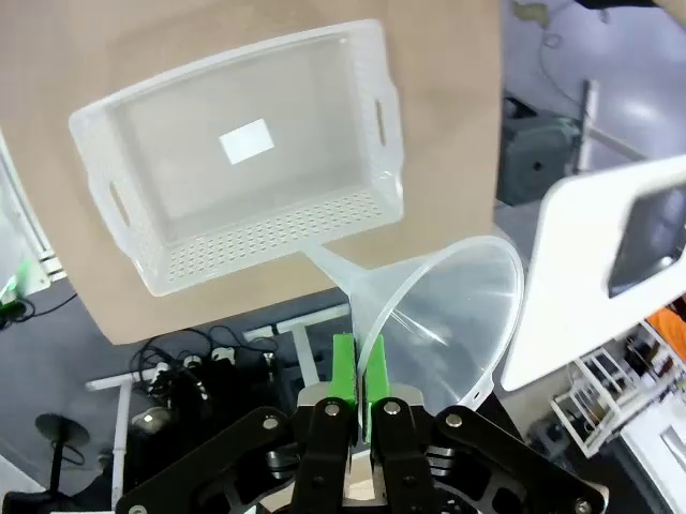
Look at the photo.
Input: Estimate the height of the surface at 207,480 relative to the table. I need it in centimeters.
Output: 37.2 centimetres
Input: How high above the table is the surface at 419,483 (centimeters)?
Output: 38.6 centimetres
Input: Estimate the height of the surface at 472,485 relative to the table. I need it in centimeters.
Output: 38.6 centimetres
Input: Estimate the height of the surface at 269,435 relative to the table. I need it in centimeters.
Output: 36.0 centimetres
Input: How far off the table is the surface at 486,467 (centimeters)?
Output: 38.5 centimetres
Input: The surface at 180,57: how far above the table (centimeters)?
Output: 0.0 centimetres
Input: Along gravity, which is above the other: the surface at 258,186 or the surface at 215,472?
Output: the surface at 215,472
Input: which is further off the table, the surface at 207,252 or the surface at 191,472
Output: the surface at 191,472
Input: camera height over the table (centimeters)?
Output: 41.3 centimetres
